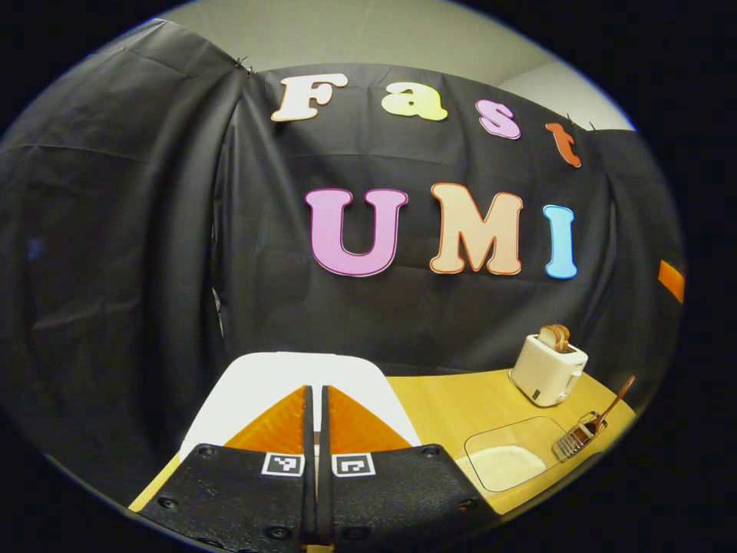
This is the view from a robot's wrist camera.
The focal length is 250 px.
does pixel (264, 212) sit closer to the lens than the worktop seen at (450, 399) does Answer: no
does pixel (165, 210) sit closer to the lens than pixel (282, 253) does Answer: yes
does pixel (476, 424) sit closer to the lens than pixel (495, 267) does Answer: yes
How far off is pixel (323, 334) from whoever took this picture in centimetres? Leave out the unit. Answer: 76
